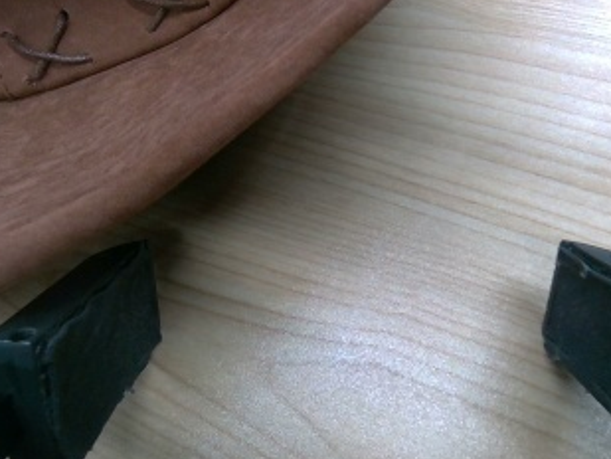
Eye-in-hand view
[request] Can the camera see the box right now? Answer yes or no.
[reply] No.
[request] What's the depth to the brim at (42,181)? Report lengths in meters. Digits only. Don't guess: give null if it isn't shown.
[reply] 0.091
[request] Which one is closer up, the spot at (503,95) or the spot at (467,291)?
[reply] spot at (467,291)
[request] Which is the more distant of the spot at (242,192) and the spot at (283,341)?
[reply] spot at (242,192)
